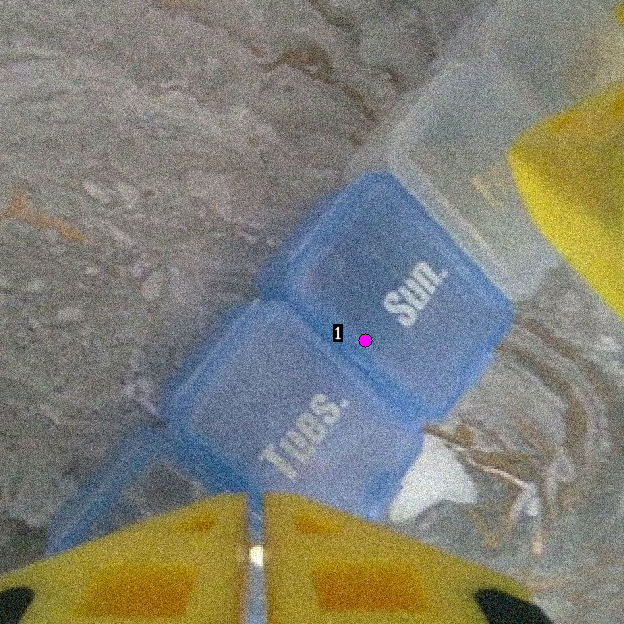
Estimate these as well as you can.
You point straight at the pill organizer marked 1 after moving 2 centimeters to the right and 2 centimeters up.
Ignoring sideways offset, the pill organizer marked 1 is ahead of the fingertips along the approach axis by 2 centimeters.
